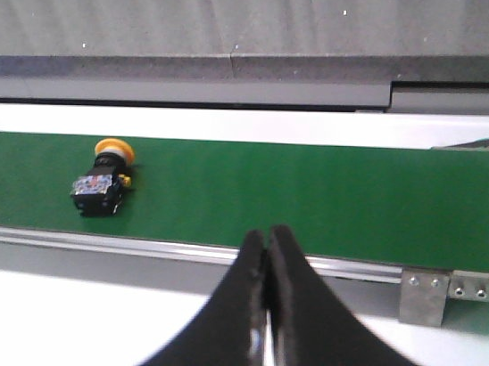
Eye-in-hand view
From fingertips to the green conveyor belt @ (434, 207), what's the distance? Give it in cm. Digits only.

30.2

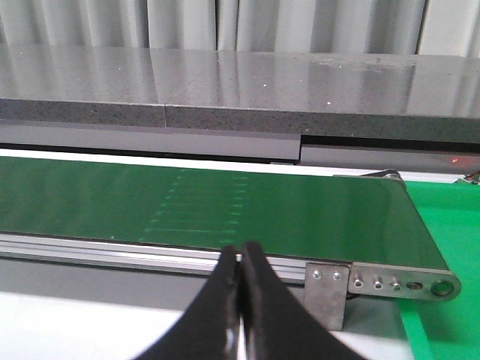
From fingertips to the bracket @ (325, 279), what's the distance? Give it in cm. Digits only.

20.2

